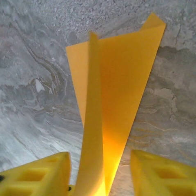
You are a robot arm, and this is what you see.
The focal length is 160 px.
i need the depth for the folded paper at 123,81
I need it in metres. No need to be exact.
approximately 0.12 m
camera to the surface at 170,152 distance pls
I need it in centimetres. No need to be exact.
approximately 11 cm
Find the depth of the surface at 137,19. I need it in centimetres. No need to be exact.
approximately 10 cm
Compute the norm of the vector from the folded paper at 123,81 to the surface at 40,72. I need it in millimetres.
approximately 126 mm
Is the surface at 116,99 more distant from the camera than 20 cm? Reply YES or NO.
NO
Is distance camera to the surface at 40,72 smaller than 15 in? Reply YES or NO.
YES
